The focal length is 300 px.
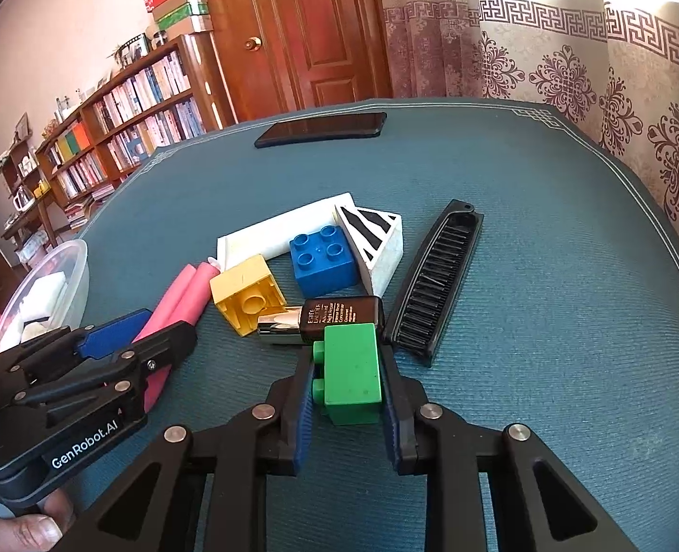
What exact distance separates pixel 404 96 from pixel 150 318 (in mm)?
842

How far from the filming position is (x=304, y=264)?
0.489 feet

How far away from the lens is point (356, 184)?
0.24 metres

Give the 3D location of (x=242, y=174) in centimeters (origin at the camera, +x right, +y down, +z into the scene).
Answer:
(-10.7, -11.2, 30.1)

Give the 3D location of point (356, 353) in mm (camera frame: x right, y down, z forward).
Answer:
(6, 27, 101)

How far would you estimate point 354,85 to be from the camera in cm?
107.2

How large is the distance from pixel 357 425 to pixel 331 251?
0.09 meters

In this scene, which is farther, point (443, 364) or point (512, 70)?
point (512, 70)

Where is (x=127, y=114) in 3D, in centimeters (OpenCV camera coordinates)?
(-109.8, -83.9, 105.7)

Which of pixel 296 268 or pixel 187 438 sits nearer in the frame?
pixel 187 438

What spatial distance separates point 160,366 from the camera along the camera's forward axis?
0.393 ft

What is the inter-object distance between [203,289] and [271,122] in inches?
14.52

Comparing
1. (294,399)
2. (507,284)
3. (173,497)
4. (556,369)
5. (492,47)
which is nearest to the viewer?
(173,497)

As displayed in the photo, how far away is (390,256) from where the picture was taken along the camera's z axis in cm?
14.8

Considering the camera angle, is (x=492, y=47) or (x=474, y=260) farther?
(x=492, y=47)

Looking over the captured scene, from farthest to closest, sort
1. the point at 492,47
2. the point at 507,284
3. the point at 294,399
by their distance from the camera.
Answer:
1. the point at 492,47
2. the point at 507,284
3. the point at 294,399

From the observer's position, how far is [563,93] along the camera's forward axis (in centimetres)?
30.7

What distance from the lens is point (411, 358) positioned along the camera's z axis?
0.13 metres

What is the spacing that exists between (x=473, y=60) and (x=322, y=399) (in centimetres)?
75.4

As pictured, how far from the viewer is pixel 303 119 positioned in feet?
1.24

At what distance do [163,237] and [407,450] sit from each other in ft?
0.91

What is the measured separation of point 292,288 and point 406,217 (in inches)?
3.54

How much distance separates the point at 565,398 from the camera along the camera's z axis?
0.09 m
